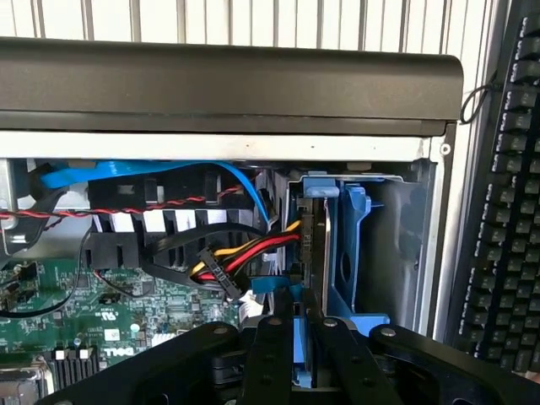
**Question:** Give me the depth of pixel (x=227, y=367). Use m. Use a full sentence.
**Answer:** Along the camera's viewing axis, pixel (x=227, y=367) is 0.097 metres out.

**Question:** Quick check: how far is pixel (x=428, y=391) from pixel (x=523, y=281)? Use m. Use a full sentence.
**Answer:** The direct distance between pixel (x=428, y=391) and pixel (x=523, y=281) works out to 0.322 metres.

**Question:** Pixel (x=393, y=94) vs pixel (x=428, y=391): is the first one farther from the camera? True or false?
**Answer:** True.

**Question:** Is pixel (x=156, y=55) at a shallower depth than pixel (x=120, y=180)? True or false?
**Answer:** True.

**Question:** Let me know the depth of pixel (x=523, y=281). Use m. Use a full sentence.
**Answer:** The distance between the camera and pixel (x=523, y=281) comes out to 0.332 metres.

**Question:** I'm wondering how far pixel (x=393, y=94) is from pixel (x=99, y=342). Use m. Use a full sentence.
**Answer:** The real-world distance between pixel (x=99, y=342) and pixel (x=393, y=94) is approximately 0.329 metres.

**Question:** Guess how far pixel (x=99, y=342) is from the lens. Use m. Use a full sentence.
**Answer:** The depth of pixel (x=99, y=342) is 0.314 metres.

